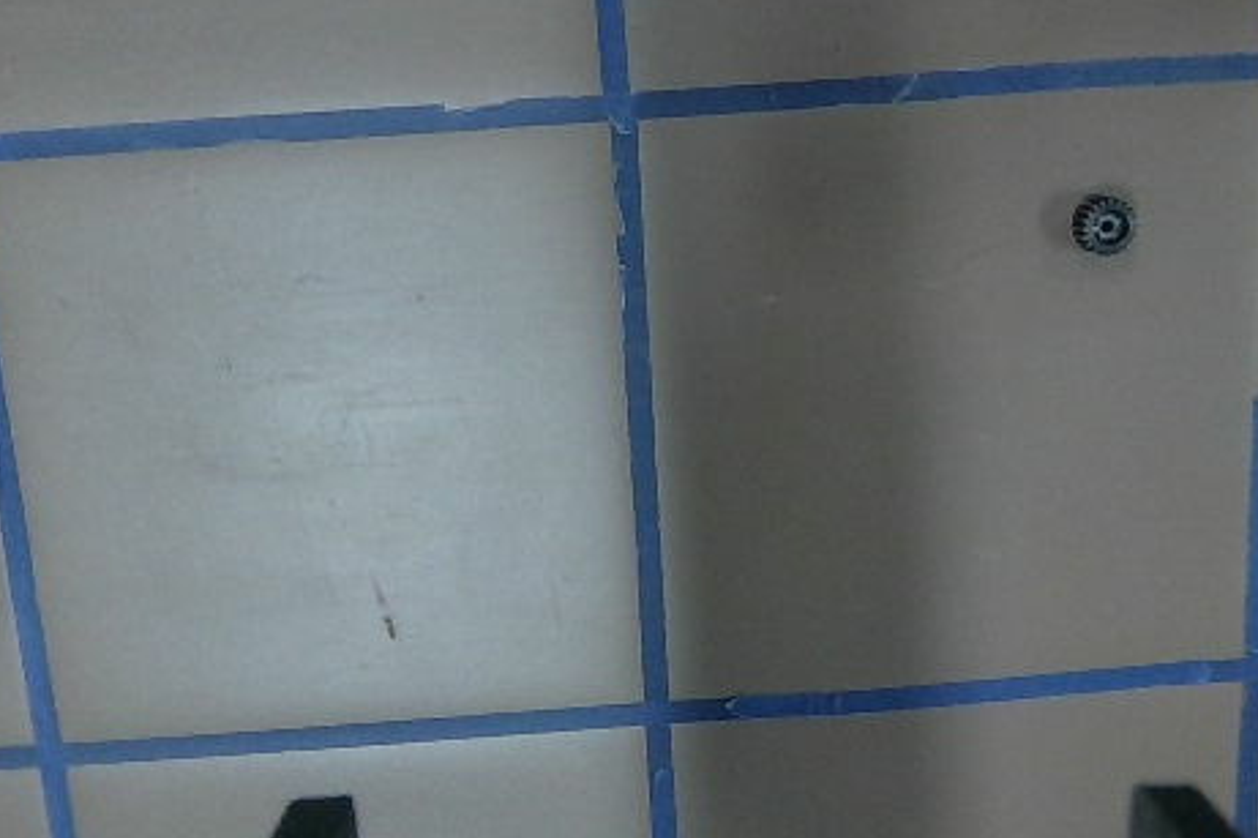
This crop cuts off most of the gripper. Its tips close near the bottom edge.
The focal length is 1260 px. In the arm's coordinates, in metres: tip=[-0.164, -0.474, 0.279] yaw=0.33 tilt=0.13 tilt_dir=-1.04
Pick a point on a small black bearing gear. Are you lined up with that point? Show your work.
Small black bearing gear: at (1106, 222)
Spot straight below the gripper: (651, 338)
Gap right in the image ≈ 0.154 m
Gap up in the image ≈ 0.037 m
Image right, in the arm's axes = (cos(yaw), sin(yaw)) = (cos(0.33), sin(0.33)) = (0.946, 0.324)
Image up, in the arm's axes = (-sin(yaw), cos(yaw)) = (-0.324, 0.946)
Move = gap right × image right + gap up × image up = 0.154 × (0.946, 0.324) + 0.037 × (-0.324, 0.946) = (0.134, 0.085) m
Target = tip + move = (-0.164, -0.474) + (0.134, 0.085) = (-0.030, -0.389) m
Length of the move = √(0.134² + 0.085²) = 0.159 m
Lined up (within 0.02 m)? 0.159 ≥ 0.02, so no
